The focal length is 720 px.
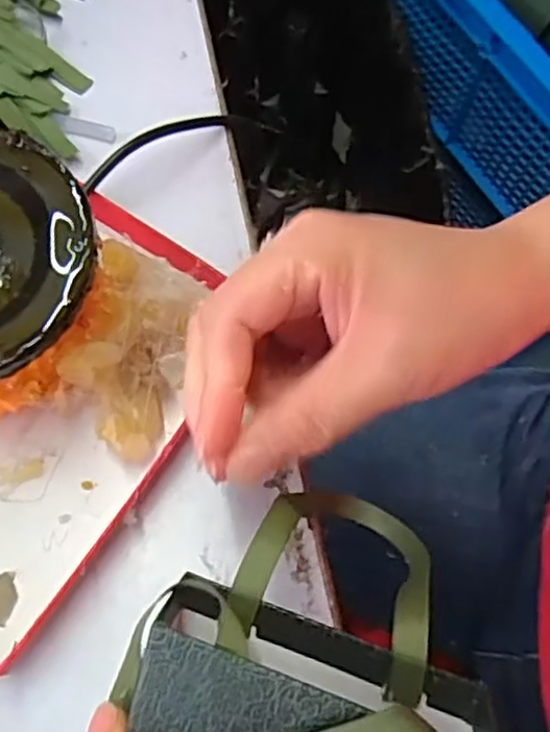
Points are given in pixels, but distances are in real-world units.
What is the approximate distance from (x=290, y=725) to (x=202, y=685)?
2.5 cm

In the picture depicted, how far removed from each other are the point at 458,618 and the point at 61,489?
0.270 meters

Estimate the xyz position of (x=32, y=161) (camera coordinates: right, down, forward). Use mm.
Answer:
(-102, -85, 285)

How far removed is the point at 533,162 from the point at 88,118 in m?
0.577

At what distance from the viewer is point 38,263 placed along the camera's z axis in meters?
0.276

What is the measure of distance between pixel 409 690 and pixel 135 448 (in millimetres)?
142

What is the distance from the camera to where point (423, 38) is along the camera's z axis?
2.907ft

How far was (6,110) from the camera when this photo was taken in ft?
1.235

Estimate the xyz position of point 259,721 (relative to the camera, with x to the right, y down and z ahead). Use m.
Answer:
(-0.006, 0.093, 0.193)

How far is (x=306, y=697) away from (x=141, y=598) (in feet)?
0.420

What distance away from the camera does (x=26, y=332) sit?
257mm

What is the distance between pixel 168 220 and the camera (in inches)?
14.22

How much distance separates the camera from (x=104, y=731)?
0.203 metres

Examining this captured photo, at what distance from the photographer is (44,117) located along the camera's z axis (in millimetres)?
381

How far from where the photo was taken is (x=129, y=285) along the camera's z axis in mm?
302

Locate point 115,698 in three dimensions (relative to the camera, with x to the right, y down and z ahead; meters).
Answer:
(-0.049, 0.099, 0.215)

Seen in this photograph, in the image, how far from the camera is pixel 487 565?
452 mm

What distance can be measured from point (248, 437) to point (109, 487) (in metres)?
0.109
